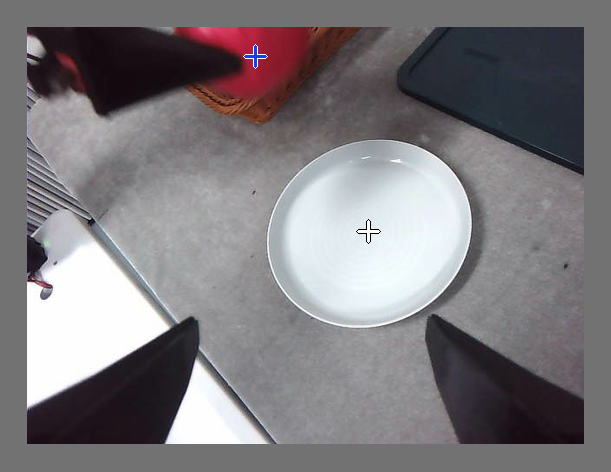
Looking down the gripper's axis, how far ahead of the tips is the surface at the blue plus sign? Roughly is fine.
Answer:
15cm
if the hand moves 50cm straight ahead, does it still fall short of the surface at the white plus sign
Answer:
Nope
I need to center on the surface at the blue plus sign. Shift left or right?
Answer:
Left
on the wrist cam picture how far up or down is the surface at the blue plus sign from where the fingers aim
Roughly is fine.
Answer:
Up 9cm
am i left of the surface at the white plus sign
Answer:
Yep
